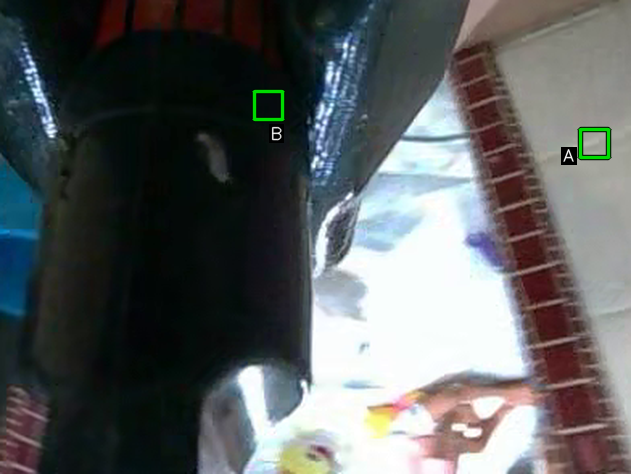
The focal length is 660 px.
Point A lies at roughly 926 mm from the camera.
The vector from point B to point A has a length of 952 mm.
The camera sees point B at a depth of 60 mm.
